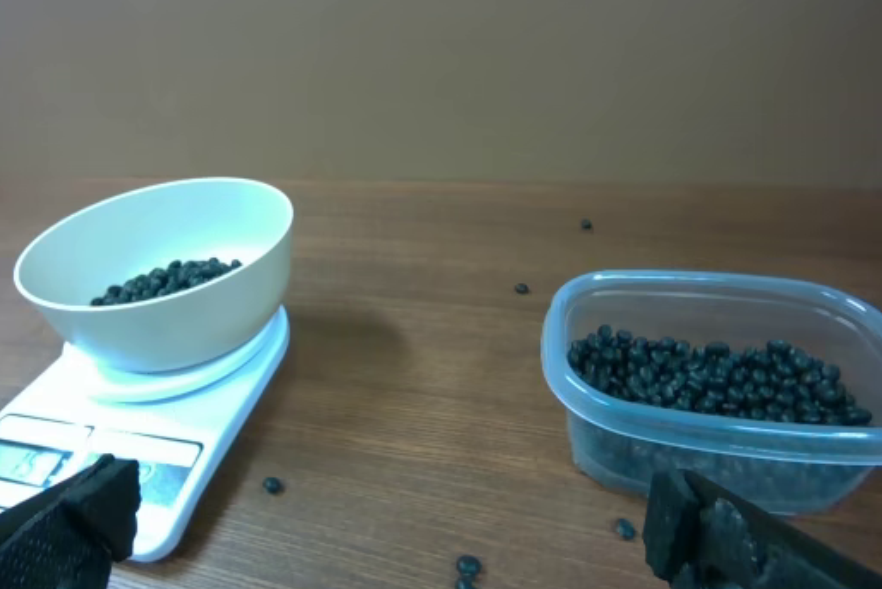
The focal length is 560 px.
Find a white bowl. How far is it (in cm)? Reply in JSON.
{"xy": [203, 217], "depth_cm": 41.9}
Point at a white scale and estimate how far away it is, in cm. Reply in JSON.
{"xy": [162, 419], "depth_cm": 32.3}
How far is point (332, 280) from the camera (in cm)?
47.6
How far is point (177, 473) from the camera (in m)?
0.294
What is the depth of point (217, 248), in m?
0.427
